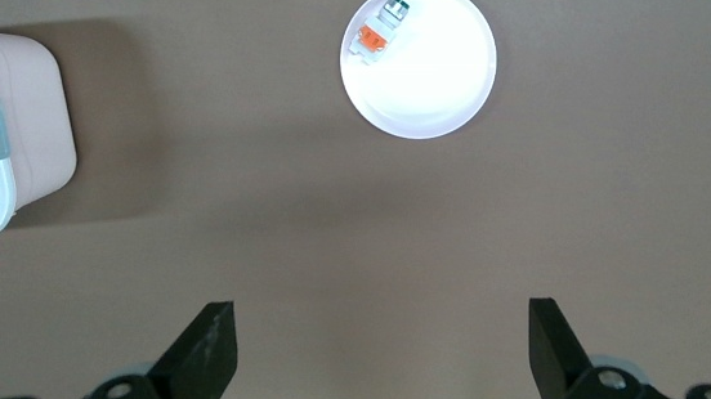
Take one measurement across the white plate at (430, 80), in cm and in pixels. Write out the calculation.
Real size ~ 18.2 cm
Edges: (340, 60), (495, 60)
Size in the image = 495 - 340 = 155 px
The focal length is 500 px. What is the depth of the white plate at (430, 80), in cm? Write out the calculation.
Depth = focal length * real size / size in the image = 500 * 18.2 / 155 = 58.7 cm
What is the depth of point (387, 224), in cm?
63.5
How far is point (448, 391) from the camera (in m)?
0.669
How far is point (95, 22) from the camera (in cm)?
60.8
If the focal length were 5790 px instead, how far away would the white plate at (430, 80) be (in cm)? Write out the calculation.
Depth = focal length * real size / size in the image = 5790 * 18.2 / 155 = 679.9 cm
